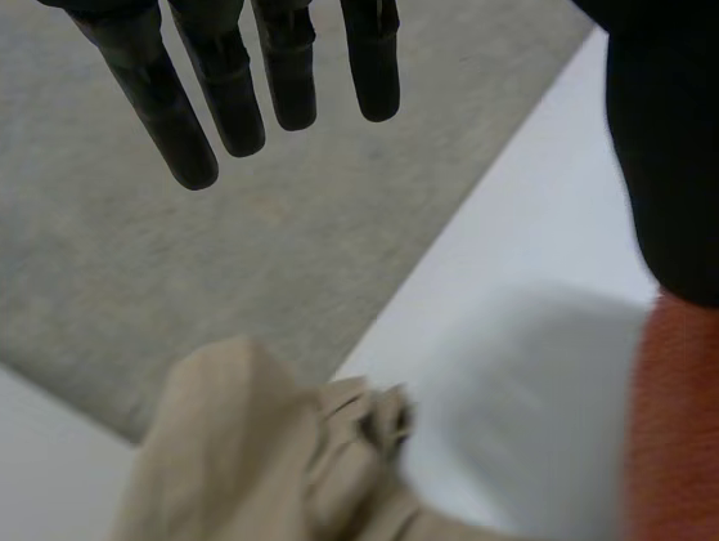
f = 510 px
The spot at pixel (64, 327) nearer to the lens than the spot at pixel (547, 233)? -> No
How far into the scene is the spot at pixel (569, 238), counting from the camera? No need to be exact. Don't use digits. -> Ten inches
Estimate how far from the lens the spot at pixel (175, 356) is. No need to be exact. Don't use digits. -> Nineteen inches
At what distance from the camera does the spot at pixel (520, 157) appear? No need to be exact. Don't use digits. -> Seventeen inches
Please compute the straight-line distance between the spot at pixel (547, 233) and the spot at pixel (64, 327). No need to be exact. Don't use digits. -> Seventeen inches
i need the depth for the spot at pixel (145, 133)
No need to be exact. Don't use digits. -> Eighteen inches
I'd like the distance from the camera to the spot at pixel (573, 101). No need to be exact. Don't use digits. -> Sixteen inches
